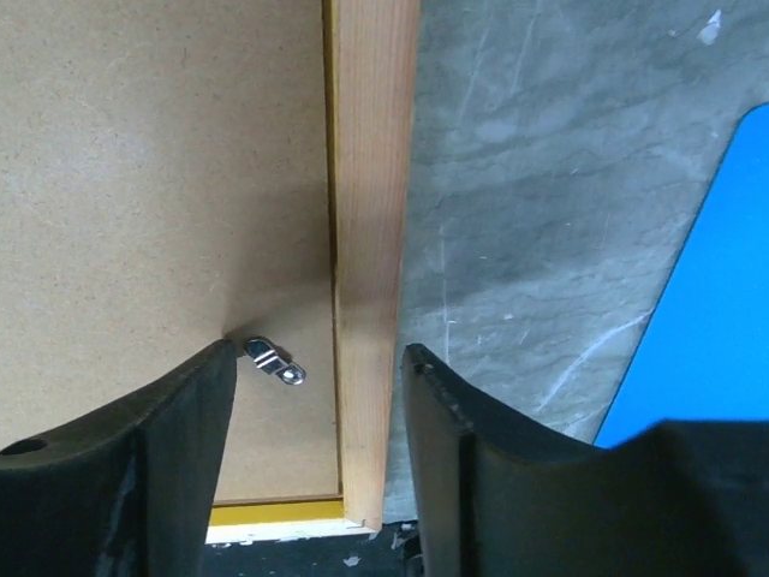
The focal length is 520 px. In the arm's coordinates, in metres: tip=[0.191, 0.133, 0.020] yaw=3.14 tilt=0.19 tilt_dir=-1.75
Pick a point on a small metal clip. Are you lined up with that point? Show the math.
Small metal clip: at (263, 351)
Where the gripper would land: (318, 327)
Error right in the picture ≈ -0.017 m
Error up in the picture ≈ -0.007 m
Picture right, in the arm's axes = (cos(yaw), sin(yaw)) = (cos(3.14), sin(3.14)) = (-1.000, 0.002)
Picture up, in the arm's axes = (-sin(yaw), cos(yaw)) = (-0.002, -1.000)
Move = error right × picture right + error up × picture up = -0.017 × (-1.000, 0.002) + (-0.007) × (-0.002, -1.000) = (0.017, 0.007) m
Goal = tip + move = (0.191, 0.133) + (0.017, 0.007) = (0.208, 0.140) m
Distance to move = √(0.017² + 0.007²) = 0.018 m
Lined up (within 0.02 m)? 0.018 < 0.02, so yes
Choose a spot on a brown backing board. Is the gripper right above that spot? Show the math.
Brown backing board: at (76, 213)
Where the gripper would land: (318, 327)
Error right in the picture ≈ -0.059 m
Error up in the picture ≈ 0.042 m
Picture right, in the arm's axes = (cos(yaw), sin(yaw)) = (cos(3.14), sin(3.14)) = (-1.000, 0.002)
Picture up, in the arm's axes = (-sin(yaw), cos(yaw)) = (-0.002, -1.000)
Move = error right × picture right + error up × picture up = -0.059 × (-1.000, 0.002) + 0.042 × (-0.002, -1.000) = (0.059, -0.042) m
Goal = tip + move = (0.191, 0.133) + (0.059, -0.042) = (0.250, 0.091) m
Distance to move = √(0.059² + (-0.042)²) = 0.072 m
Lined up (within 0.02 m)? 0.072 ≥ 0.02, so no
